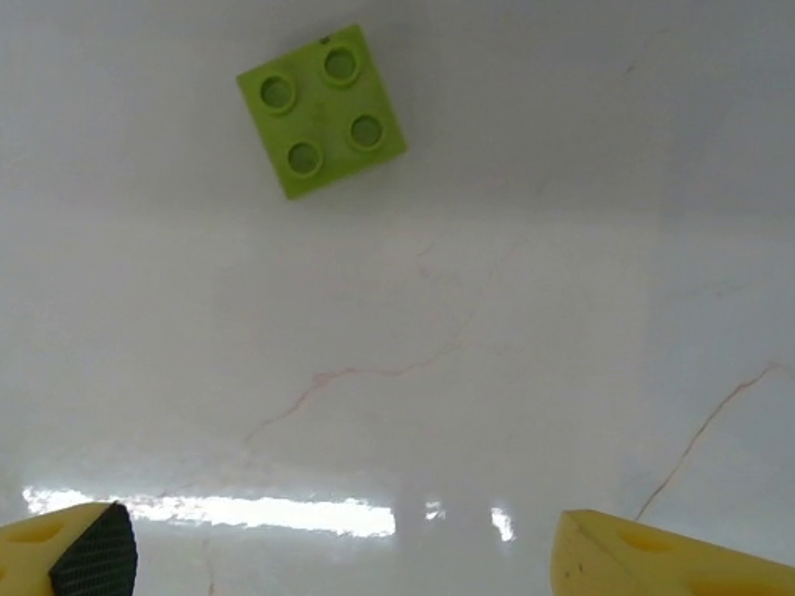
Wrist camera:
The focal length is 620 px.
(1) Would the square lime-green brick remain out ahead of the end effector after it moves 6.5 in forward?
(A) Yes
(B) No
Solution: B
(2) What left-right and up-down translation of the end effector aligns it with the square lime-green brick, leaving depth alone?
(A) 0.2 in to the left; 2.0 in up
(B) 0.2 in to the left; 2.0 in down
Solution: A
